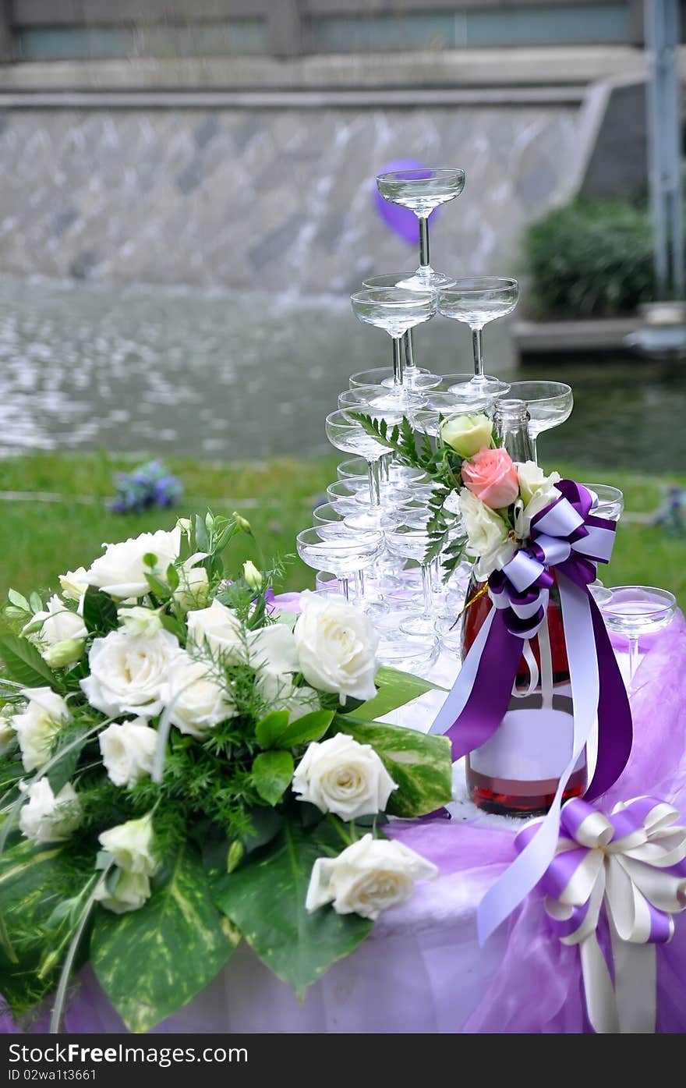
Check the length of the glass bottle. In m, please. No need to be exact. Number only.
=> 0.3
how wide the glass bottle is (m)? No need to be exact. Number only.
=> 0.1
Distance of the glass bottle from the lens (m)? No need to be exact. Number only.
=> 1.5
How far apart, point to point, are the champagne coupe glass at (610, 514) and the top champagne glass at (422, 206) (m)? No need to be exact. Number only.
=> 0.3
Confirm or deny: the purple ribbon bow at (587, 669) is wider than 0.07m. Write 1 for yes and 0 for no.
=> 1
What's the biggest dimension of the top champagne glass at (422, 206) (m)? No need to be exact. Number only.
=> 0.1
